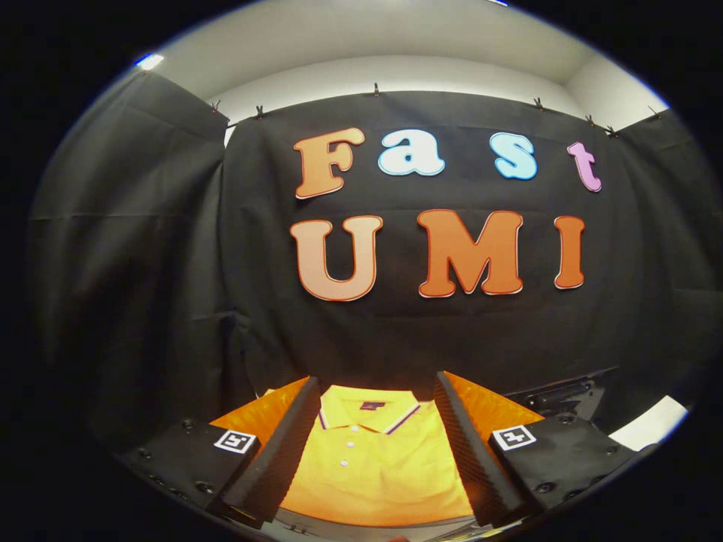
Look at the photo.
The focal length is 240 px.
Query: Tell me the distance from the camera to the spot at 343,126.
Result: 0.847 metres
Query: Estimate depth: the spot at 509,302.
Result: 0.731 metres
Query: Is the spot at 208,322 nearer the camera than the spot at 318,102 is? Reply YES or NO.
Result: YES
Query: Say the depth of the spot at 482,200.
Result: 0.760 metres
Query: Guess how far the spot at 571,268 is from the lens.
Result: 0.692 metres
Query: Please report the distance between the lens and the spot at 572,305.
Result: 0.684 metres
